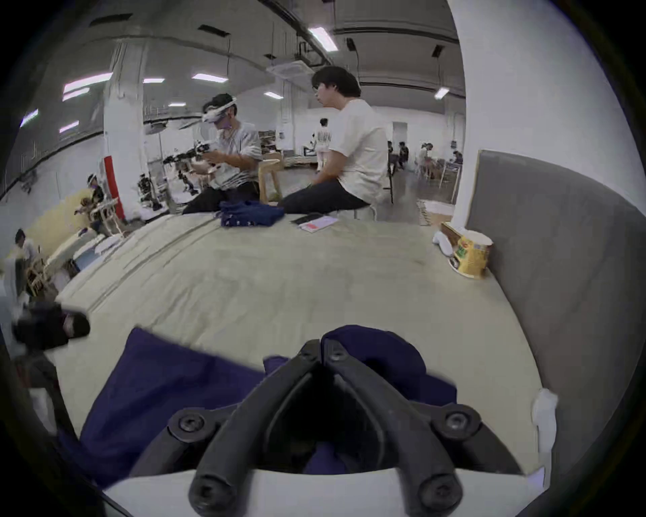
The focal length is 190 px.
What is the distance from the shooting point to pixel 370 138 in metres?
0.774

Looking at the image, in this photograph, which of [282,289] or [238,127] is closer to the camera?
[282,289]

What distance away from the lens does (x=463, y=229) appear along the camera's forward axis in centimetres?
59.2

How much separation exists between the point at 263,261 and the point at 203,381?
14.55 inches

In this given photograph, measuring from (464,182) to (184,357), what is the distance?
1.434 meters

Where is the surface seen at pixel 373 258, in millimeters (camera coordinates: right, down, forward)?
(147, -1, 546)

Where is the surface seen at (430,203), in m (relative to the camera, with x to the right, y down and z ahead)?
(1.787, -0.926, 2.786)

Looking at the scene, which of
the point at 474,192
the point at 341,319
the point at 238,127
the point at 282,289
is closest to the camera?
the point at 341,319

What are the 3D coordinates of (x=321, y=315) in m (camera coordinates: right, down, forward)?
(-0.003, 0.112, 0.369)

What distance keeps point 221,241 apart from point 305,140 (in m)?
8.576

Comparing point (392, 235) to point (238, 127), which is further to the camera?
point (238, 127)

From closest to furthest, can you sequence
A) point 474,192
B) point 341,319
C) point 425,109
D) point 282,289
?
point 341,319
point 282,289
point 474,192
point 425,109

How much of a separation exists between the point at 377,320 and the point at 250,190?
47.92 inches

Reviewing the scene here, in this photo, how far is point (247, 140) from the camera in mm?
1092

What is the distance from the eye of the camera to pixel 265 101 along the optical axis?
6.608 meters

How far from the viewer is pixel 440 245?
0.587m

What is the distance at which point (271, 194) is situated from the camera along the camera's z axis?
4.633 ft

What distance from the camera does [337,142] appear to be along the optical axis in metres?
0.781

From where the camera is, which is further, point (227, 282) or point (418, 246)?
point (418, 246)

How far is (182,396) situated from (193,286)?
30.9 cm

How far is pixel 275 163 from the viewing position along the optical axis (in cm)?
135.1

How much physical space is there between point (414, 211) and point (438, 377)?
2.691 m

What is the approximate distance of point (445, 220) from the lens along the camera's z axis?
2085mm
